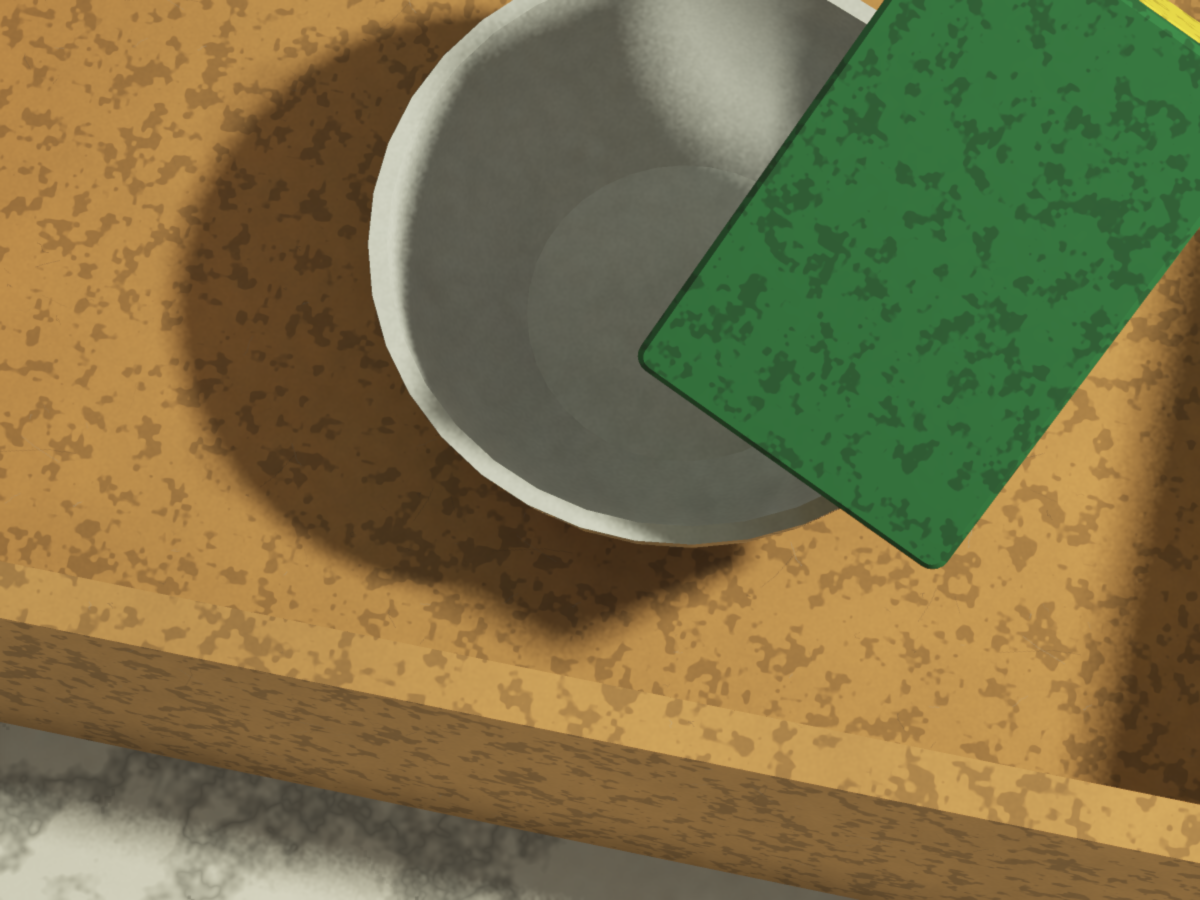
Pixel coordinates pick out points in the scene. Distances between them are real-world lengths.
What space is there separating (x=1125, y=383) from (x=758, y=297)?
10.4cm

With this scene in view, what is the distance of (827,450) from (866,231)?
3.3 cm

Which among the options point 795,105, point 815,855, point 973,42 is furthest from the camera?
point 795,105

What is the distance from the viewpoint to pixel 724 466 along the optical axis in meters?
0.574

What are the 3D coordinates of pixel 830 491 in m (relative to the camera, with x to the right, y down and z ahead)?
(0.034, 0.006, 0.509)

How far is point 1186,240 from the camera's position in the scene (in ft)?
1.615

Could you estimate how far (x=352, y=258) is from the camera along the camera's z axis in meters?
0.593

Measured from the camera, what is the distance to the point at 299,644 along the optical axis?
496 mm

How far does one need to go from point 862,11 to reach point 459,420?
0.095 meters

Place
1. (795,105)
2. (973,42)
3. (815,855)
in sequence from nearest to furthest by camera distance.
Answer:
(973,42) < (815,855) < (795,105)

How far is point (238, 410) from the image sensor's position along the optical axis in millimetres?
584

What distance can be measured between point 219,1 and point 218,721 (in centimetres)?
14.3

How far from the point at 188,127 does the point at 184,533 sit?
0.075m

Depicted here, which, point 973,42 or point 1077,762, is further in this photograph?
point 1077,762

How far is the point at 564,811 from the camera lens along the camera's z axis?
0.543 meters

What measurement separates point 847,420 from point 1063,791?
0.208ft

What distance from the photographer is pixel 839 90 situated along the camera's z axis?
1.623 feet

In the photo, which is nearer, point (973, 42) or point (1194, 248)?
point (973, 42)

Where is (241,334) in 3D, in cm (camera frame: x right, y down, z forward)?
(-6.2, -2.0, 58.9)

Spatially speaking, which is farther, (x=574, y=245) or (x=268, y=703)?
(x=574, y=245)

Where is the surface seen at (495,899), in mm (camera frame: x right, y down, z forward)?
(-17, 74, 560)

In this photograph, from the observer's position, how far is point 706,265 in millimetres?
504

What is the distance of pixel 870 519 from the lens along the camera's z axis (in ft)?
1.670
